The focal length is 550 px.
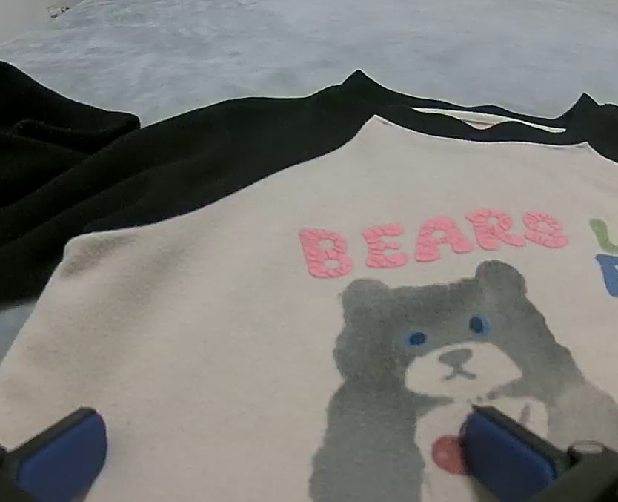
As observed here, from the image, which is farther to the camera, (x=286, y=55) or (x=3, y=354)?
(x=286, y=55)

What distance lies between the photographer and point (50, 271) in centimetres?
19.5

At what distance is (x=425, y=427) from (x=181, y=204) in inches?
5.15

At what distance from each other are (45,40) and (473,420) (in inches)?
24.37

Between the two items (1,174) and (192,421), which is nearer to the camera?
(192,421)

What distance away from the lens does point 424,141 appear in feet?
0.926

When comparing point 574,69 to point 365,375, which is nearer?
point 365,375

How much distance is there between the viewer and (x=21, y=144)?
0.749 ft

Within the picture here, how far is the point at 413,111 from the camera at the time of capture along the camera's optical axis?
11.88 inches

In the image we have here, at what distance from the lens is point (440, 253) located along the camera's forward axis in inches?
8.22

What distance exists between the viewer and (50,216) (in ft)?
0.673

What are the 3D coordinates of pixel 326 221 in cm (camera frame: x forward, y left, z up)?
(22.5, -0.7, 1.2)

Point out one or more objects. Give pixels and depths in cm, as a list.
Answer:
- bed (200, 13): 65.8 cm
- sweatshirt (215, 339): 17.2 cm

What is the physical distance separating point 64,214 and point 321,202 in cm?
10.7

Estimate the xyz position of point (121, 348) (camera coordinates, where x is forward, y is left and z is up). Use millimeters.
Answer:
(165, 59, -30)

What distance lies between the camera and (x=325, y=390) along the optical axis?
6.24 inches

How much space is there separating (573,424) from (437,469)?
4.5cm

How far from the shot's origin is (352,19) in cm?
60.5
